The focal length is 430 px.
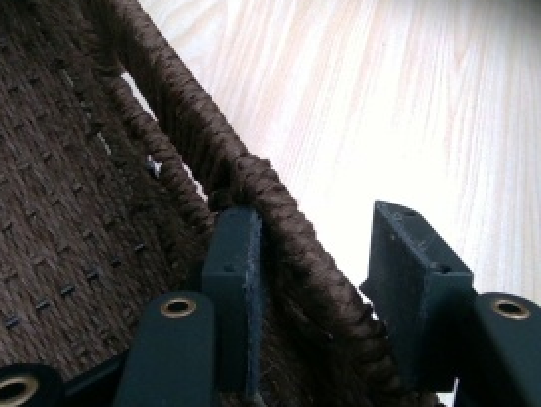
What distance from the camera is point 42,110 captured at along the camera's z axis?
231 mm

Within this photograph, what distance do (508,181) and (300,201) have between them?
0.132 meters

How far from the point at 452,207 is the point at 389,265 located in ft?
0.563

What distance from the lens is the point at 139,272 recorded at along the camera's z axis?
20.2 centimetres

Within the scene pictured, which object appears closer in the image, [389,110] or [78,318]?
[78,318]

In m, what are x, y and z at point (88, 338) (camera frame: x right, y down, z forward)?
(-0.079, 0.058, 0.186)

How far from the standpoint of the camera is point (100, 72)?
20.5 cm

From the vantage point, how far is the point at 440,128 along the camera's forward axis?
0.272 metres

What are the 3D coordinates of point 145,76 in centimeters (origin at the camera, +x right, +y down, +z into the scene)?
(-4.6, -4.7, 16.0)

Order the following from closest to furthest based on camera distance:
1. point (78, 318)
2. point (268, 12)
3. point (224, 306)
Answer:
1. point (224, 306)
2. point (78, 318)
3. point (268, 12)

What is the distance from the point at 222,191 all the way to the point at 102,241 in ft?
0.329

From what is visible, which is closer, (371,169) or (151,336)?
(151,336)

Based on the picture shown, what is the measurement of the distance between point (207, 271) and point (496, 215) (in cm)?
22.1

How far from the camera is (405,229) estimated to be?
0.297ft

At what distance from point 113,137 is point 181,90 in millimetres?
100

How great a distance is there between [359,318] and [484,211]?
19.1 cm

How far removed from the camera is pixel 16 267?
0.195 metres

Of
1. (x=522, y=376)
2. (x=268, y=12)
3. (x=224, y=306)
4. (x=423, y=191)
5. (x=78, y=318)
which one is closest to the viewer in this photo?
(x=522, y=376)

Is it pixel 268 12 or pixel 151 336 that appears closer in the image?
pixel 151 336

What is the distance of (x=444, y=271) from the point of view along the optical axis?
0.252 feet

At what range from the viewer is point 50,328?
0.186m

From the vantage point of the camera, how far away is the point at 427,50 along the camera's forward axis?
0.995ft

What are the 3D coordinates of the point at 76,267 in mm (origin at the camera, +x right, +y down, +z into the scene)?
(-89, 29, 199)
